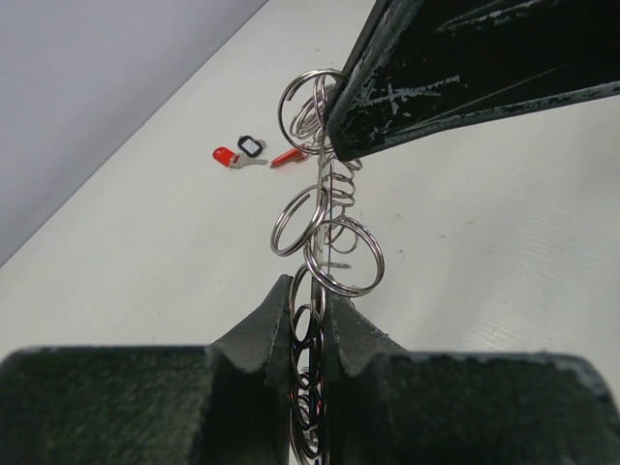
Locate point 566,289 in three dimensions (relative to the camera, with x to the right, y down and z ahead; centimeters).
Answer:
(21.3, 4.4, 31.3)

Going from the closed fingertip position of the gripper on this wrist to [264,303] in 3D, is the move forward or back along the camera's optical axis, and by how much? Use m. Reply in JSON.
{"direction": "back", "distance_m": 0.039}

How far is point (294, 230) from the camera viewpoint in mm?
426

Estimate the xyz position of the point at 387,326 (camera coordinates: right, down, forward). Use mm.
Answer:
(69, 81, 338)

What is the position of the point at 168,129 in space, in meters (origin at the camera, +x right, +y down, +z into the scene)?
(-0.224, -0.169, 0.596)

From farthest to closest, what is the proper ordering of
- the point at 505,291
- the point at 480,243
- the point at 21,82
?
the point at 21,82 > the point at 480,243 > the point at 505,291

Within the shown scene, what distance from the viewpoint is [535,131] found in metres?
0.40

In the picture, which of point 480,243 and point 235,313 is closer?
point 480,243

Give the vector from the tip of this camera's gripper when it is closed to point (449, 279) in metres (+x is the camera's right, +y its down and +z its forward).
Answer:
(0.126, 0.021, 0.196)

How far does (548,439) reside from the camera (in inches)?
1.17

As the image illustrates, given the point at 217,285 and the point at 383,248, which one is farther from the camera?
the point at 217,285

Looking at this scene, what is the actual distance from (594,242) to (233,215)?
366mm

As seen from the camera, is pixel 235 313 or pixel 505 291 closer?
pixel 505 291

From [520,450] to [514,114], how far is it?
9.3 cm

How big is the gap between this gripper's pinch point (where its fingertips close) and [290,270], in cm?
25.0

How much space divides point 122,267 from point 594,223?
50.5 centimetres

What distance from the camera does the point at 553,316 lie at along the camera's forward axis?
0.30 meters

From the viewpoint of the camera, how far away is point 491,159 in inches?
15.78

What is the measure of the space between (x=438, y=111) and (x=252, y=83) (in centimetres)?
55.6

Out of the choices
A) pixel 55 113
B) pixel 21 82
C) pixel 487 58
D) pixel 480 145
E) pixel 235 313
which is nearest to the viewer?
pixel 487 58

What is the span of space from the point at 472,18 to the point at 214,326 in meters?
0.36

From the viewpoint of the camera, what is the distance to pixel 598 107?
15.66 inches

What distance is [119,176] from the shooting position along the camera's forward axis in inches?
22.32

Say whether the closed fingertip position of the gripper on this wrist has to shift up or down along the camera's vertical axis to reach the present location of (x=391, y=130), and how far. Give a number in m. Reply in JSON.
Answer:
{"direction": "up", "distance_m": 0.046}

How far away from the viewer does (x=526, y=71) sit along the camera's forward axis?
0.09 metres

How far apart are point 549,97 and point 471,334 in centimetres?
26.0

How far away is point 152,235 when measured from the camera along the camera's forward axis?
0.48 m
